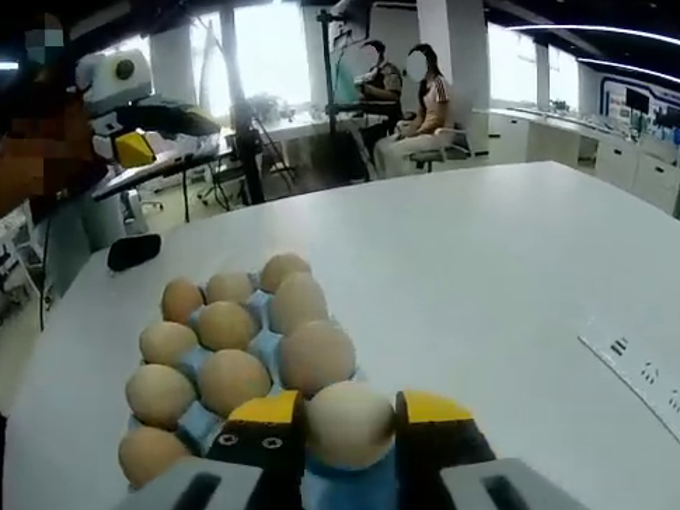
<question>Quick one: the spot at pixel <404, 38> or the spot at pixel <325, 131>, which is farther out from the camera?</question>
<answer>spot at pixel <404, 38></answer>
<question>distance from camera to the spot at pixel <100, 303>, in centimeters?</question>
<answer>28.5</answer>
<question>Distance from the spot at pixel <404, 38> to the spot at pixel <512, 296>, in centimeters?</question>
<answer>495.0</answer>
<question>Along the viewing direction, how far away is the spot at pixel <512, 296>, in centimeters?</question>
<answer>23.6</answer>
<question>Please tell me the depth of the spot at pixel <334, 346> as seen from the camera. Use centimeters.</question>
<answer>14.6</answer>
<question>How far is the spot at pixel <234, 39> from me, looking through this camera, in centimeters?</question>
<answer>49.3</answer>
